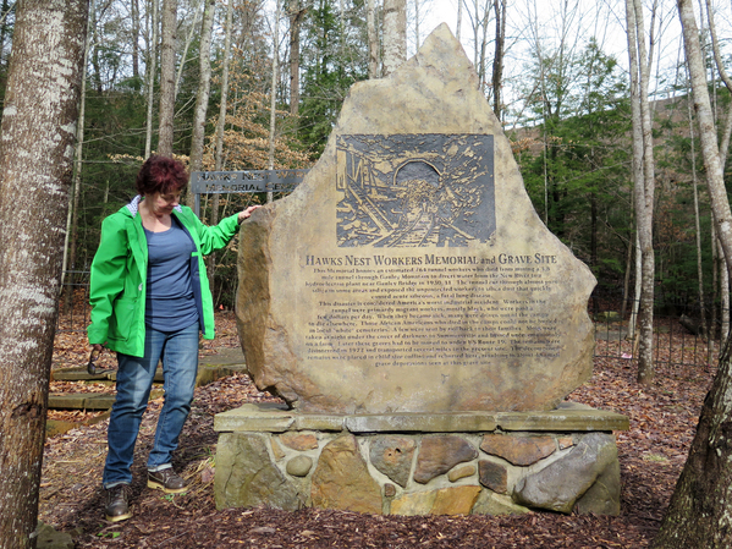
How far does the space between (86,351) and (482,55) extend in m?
11.2

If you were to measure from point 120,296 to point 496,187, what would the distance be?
2.42 meters

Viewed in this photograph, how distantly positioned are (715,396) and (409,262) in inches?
70.0

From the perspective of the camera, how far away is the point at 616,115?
1470 cm

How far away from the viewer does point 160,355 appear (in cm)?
315

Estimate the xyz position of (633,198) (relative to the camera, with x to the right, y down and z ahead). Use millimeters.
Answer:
(7664, -2169, 14985)

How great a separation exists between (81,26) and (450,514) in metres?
3.15

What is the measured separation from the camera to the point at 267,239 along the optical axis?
3327 mm

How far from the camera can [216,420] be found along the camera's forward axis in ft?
10.3

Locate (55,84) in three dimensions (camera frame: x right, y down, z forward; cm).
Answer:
(-129, -79, 217)

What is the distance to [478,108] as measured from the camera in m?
3.48

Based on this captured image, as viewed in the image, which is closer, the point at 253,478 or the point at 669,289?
the point at 253,478

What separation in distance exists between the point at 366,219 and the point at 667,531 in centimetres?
226

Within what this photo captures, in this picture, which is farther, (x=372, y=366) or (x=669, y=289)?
(x=669, y=289)

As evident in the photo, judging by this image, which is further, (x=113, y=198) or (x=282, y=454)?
(x=113, y=198)

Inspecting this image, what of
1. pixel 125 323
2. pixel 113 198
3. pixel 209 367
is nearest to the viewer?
pixel 125 323

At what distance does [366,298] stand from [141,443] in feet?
8.13

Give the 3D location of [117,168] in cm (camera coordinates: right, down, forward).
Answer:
(-644, -276, 1357)

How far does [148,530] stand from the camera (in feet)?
9.35

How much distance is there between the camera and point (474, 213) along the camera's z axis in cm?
344

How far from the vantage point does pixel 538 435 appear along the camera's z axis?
3.15 meters

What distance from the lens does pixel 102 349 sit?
2977mm

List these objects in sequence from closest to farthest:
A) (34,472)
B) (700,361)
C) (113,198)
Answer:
(34,472)
(700,361)
(113,198)
